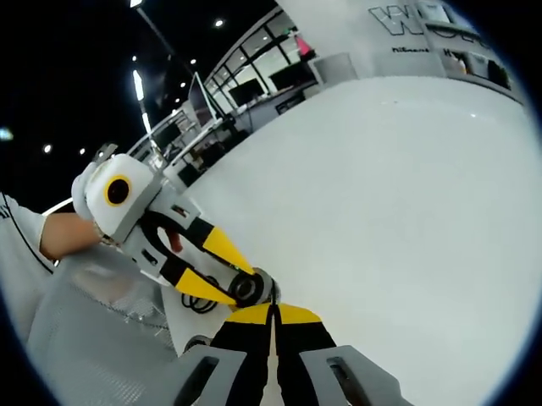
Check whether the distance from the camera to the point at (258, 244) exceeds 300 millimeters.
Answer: no
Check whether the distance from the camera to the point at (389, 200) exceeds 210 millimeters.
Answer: no
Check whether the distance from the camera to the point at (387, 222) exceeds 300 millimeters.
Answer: no
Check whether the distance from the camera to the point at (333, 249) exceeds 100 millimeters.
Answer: yes
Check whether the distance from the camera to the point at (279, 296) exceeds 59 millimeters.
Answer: yes
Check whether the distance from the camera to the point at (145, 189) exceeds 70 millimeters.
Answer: yes
